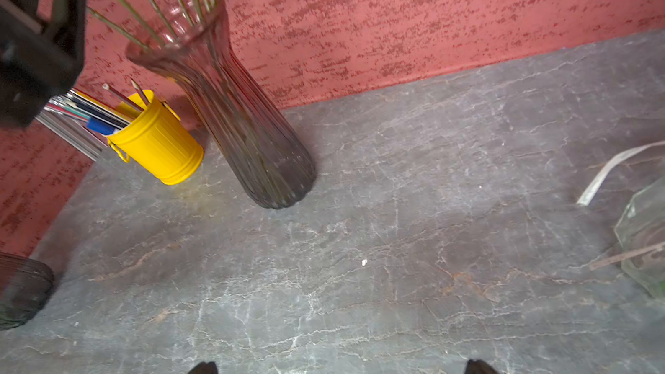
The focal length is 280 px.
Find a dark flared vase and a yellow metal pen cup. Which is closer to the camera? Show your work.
Dark flared vase: at (264, 152), depth ≈ 31.8 cm
Yellow metal pen cup: at (155, 141), depth ≈ 44.0 cm
Comparison: 31.8 < 44.0
Closer to the camera: dark flared vase
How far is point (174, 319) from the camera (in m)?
0.355
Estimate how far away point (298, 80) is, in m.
0.491
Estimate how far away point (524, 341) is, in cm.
23.2
